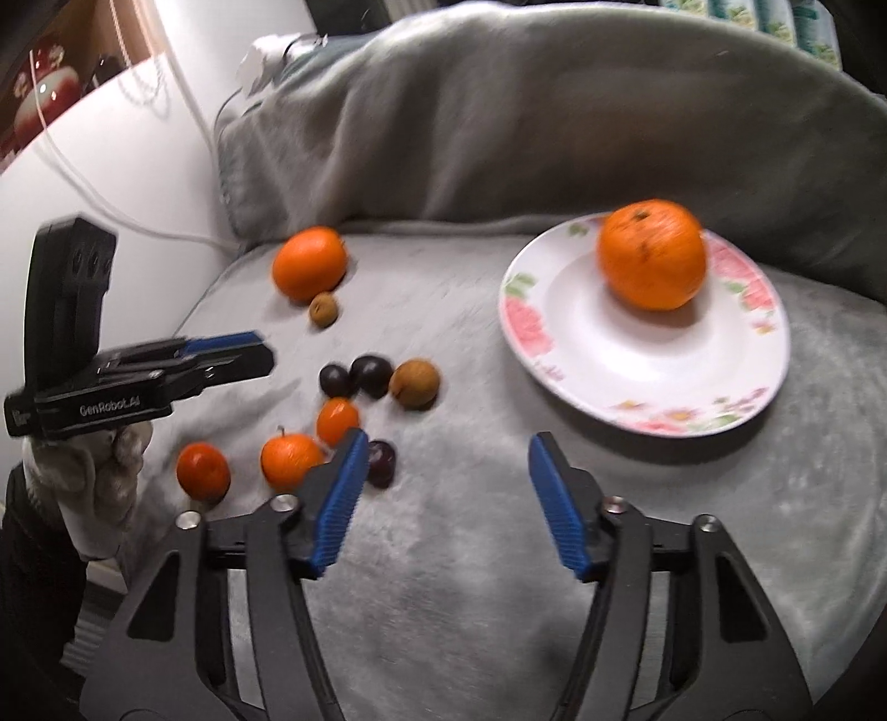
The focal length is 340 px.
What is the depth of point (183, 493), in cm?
19.1
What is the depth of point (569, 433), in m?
0.16
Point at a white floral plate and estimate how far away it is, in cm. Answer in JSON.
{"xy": [697, 369], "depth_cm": 15.1}
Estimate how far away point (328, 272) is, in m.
0.29
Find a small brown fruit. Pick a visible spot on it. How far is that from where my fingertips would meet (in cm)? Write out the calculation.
Where the fingertips would meet: at (448, 444), depth ≈ 12.9 cm
Small brown fruit: at (414, 384), depth ≈ 18.3 cm
Ahead = object depth − fingertip depth = 18.3 − 12.9 = 5.4 cm
Right of the fingertips ≈ -1.8 cm
Down from the fingertips ≈ -1.8 cm
Distance = √(ahead² + right² + down²) = √(5.4² + (-1.8)² + (-1.8)²) = 6.0 cm
